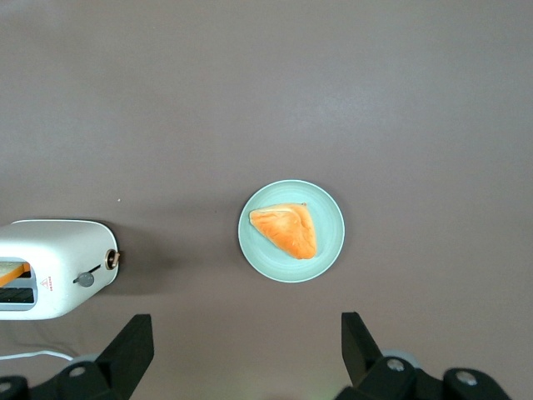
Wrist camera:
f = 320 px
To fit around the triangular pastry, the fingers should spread 91 mm.
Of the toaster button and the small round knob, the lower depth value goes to the toaster button.
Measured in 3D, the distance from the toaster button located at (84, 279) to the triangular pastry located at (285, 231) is 340 mm.
